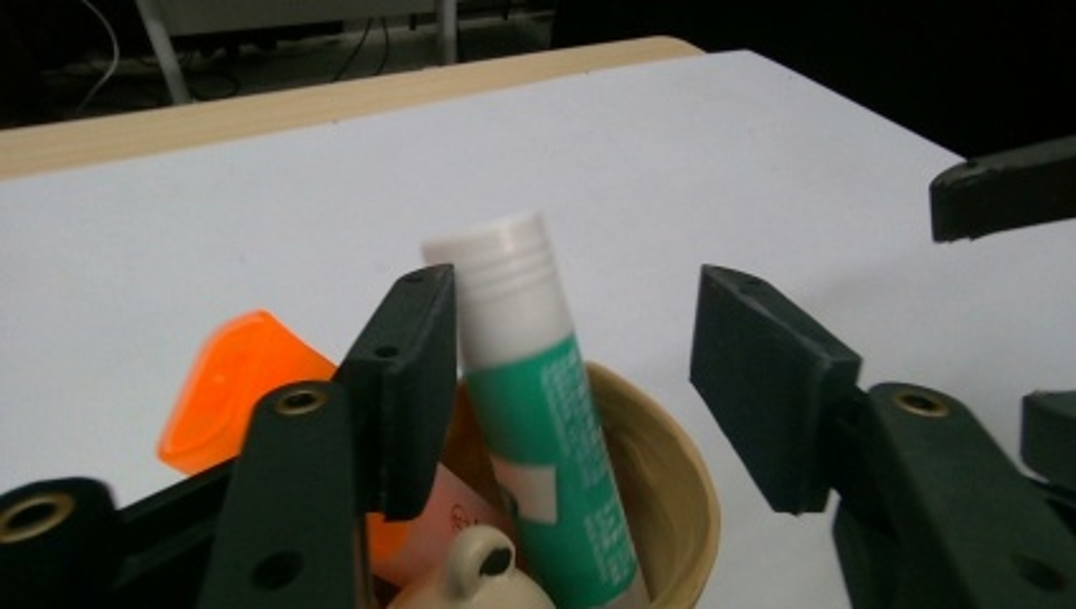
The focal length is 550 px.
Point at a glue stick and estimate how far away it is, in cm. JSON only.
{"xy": [524, 374], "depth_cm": 9.7}
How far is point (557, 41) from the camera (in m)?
1.46
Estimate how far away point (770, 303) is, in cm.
8.4
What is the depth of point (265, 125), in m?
0.38
